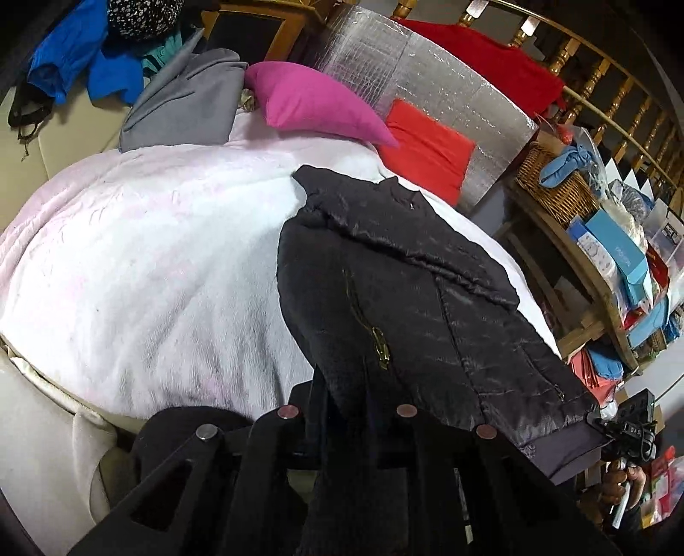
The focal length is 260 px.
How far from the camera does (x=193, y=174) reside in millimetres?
345

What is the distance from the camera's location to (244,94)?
1.616 ft

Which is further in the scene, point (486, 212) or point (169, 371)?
point (486, 212)

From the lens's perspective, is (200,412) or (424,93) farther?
(424,93)

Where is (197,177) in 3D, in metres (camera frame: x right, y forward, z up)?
(-0.229, 0.342, 0.183)

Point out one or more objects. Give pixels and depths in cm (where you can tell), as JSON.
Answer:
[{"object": "wicker basket", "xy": [557, 191]}, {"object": "silver foil sheet", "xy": [428, 72]}, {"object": "orange-red pillow", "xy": [423, 145], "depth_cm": 87.2}, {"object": "black quilted jacket", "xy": [405, 264], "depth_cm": 38.7}, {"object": "grey garment", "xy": [184, 102], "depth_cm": 38.0}, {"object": "pink pillow", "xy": [311, 102], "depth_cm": 45.1}]

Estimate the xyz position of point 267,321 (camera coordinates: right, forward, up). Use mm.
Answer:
(-72, 248, -28)

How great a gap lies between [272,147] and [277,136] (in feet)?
0.110

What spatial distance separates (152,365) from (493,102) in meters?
1.341

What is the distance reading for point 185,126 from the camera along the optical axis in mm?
396

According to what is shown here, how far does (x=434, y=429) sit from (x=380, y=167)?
2.515 feet

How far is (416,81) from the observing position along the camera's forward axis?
2.568 ft

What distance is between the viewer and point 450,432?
2.67 inches

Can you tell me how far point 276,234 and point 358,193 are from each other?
0.166 m

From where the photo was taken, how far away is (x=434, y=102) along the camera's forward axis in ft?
2.747

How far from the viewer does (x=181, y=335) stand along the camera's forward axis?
7.81 inches

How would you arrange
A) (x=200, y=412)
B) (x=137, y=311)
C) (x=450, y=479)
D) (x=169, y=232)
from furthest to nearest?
(x=169, y=232), (x=137, y=311), (x=200, y=412), (x=450, y=479)

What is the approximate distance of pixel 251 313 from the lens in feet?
0.798
